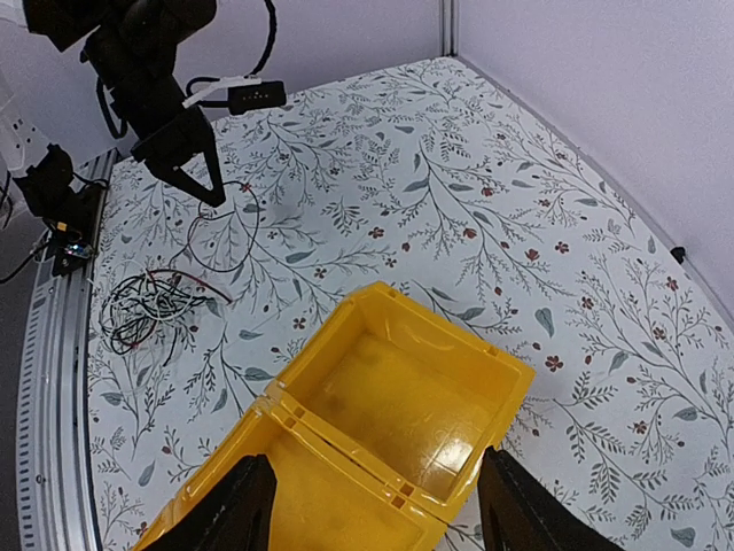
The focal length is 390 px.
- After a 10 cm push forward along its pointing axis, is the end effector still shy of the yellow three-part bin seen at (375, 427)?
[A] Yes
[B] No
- [A] Yes
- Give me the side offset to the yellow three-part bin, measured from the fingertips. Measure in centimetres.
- Right by 0.5 cm
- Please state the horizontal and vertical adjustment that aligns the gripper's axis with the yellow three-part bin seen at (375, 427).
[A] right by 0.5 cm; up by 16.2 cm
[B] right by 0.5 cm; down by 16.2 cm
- [B] right by 0.5 cm; down by 16.2 cm
